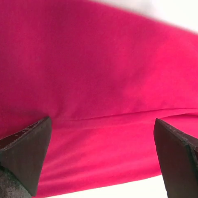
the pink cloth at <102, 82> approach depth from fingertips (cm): 3.7
